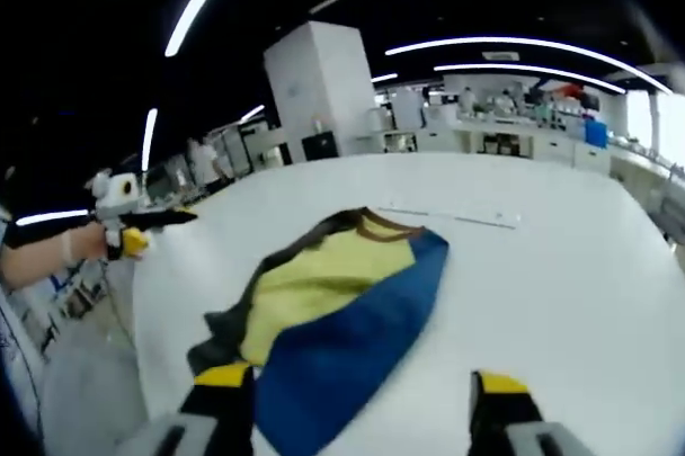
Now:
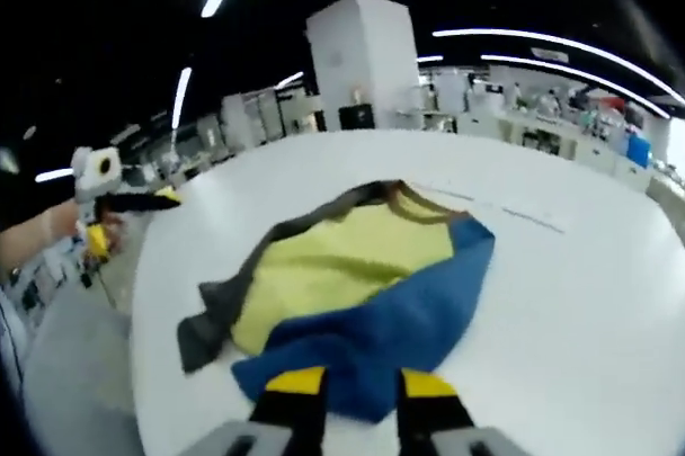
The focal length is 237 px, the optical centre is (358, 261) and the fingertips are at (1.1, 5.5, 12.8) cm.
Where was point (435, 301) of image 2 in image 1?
[399, 303]
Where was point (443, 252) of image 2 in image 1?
[405, 262]
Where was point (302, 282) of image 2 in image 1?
[293, 301]
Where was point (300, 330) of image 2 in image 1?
[292, 340]
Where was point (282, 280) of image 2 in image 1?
[276, 303]
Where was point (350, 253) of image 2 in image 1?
[329, 274]
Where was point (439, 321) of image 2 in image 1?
[404, 318]
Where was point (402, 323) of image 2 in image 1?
[373, 324]
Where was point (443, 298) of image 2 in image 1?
[406, 300]
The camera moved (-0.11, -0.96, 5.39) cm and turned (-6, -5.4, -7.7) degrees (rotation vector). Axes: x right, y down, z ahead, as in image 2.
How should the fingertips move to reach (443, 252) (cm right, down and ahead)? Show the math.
In image 1: (405, 262)
Lens distortion: too large to triangulate
Depth ~ 25.9 cm
Right of the camera ~ 9.7 cm
Down from the camera ~ -1.0 cm
From the fingertips = (right, down, depth) - fingertips = (9.7, -1.0, 25.9) - (1.1, 5.5, 12.8) = (8.6, -6.5, 13.1) cm
Is that point where the fingertips would close? no
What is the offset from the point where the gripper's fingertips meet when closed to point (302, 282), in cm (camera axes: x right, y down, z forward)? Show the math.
In image 1: (293, 301)
Lens distortion: too large to triangulate
Depth ~ 21.2 cm
Right of the camera = (x - centre x) * depth / focal length = (302 - 358) * 21.2 / 237 = -5.0 cm
Down from the camera = (y - centre y) * depth / focal length = (282 - 261) * 21.2 / 237 = 1.9 cm
From the fingertips = (right, down, depth) - fingertips = (-5.0, 1.9, 21.2) - (1.1, 5.5, 12.8) = (-6.1, -3.6, 8.4) cm
Is that point where the fingertips would close? no
